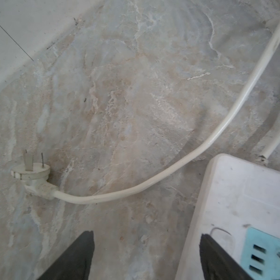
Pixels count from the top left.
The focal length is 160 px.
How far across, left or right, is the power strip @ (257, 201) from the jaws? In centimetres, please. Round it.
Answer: 8 cm right.
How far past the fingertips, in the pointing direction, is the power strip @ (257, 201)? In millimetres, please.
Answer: About 24 mm.
